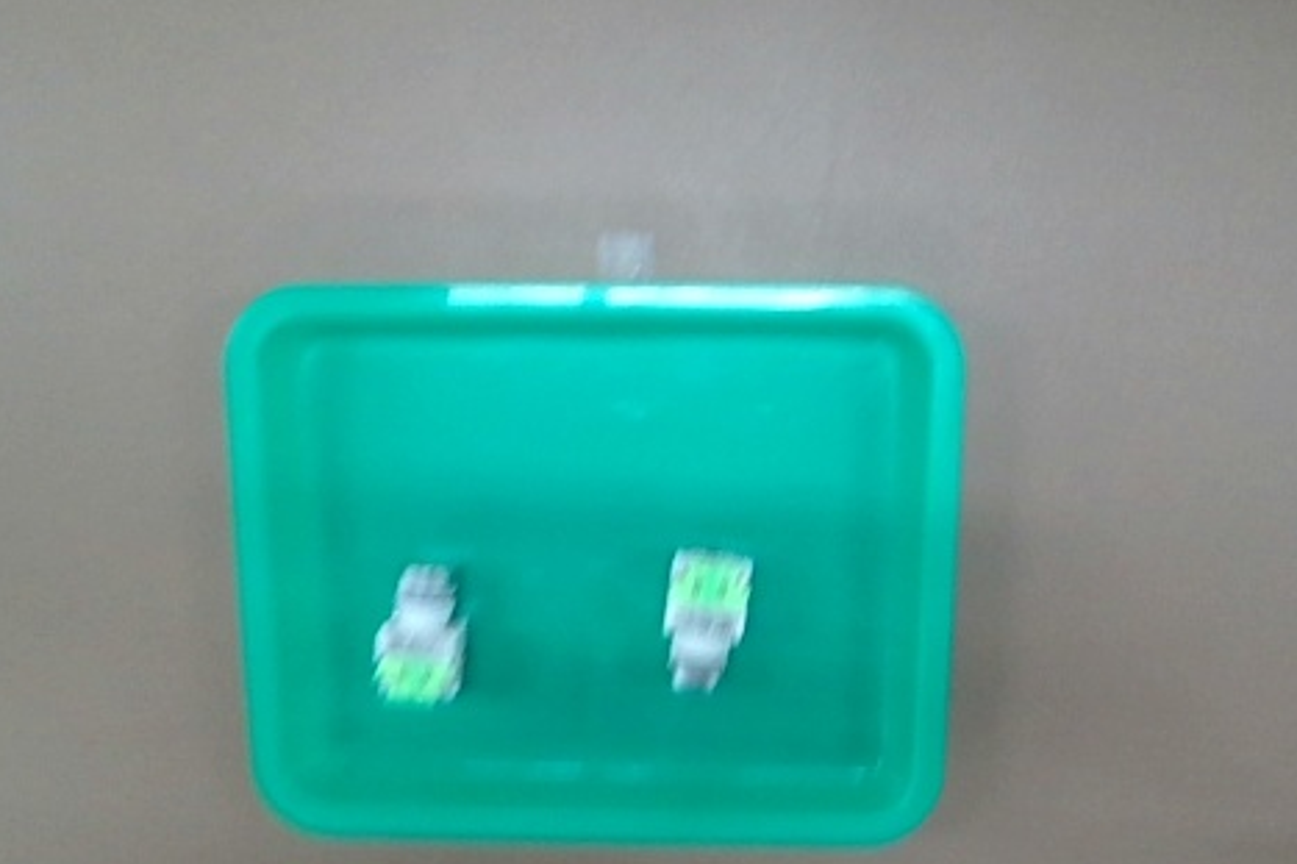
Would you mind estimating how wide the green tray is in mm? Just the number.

330

